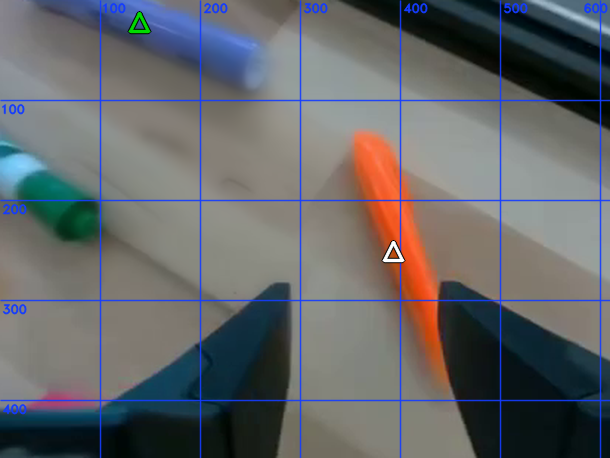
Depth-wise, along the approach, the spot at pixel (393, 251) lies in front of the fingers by 0.054 m.
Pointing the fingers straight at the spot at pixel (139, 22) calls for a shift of 0.084 m left and 0.064 m up.
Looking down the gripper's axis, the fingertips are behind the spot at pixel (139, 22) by 0.106 m.
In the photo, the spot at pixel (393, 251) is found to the right of the gripper.
